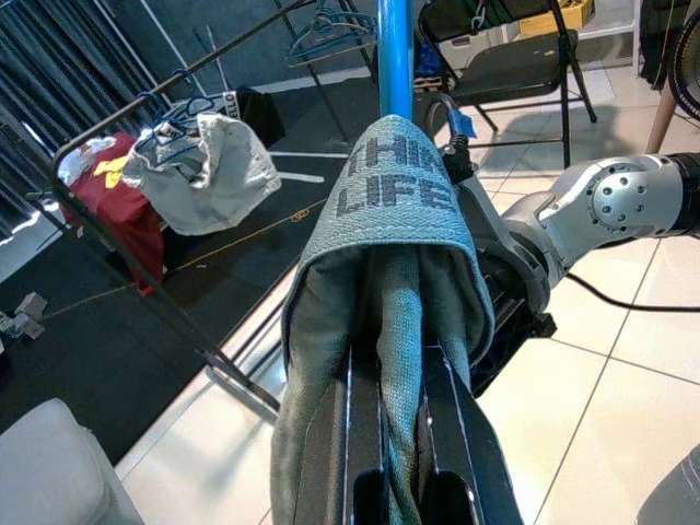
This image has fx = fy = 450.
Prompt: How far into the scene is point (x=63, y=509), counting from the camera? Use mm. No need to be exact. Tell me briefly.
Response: Around 946mm.

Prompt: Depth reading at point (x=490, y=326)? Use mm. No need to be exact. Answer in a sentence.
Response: It's about 115mm away.

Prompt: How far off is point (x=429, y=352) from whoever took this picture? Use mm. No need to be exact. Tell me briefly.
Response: Around 83mm.

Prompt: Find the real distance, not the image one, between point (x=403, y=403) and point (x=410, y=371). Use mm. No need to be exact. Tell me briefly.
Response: Somewhere around 12mm.

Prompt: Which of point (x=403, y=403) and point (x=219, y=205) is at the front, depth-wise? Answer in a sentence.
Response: Point (x=403, y=403) is nearer the lens.

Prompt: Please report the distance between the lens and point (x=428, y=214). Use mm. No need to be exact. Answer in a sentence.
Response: Point (x=428, y=214) sits about 93mm away.

